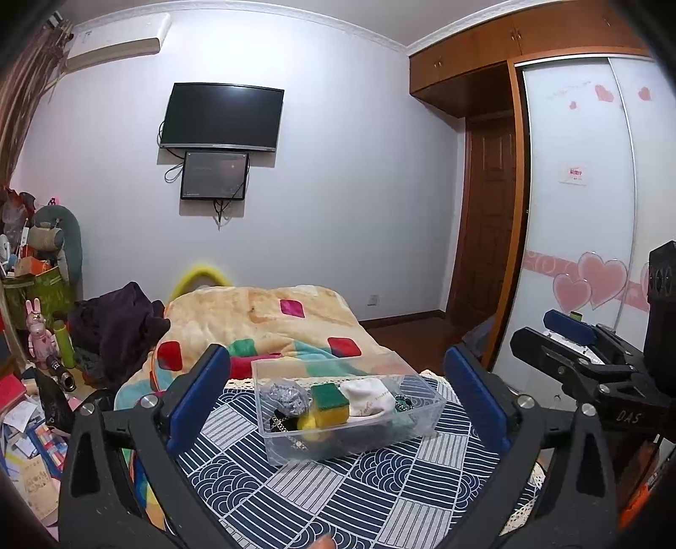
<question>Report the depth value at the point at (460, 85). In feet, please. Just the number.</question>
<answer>4.6</answer>
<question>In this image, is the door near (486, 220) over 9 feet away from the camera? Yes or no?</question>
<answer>No.</answer>
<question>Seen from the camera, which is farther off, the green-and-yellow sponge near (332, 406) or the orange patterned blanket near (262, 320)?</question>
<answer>orange patterned blanket</answer>
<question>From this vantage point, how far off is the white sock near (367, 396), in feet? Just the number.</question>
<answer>1.0</answer>
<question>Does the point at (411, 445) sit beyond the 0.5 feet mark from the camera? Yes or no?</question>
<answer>Yes.</answer>
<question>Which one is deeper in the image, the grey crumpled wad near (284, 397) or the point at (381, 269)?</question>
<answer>point at (381, 269)</answer>
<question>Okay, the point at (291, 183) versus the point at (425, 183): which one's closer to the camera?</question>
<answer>point at (291, 183)</answer>
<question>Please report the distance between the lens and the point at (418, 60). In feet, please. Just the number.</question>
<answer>5.3</answer>
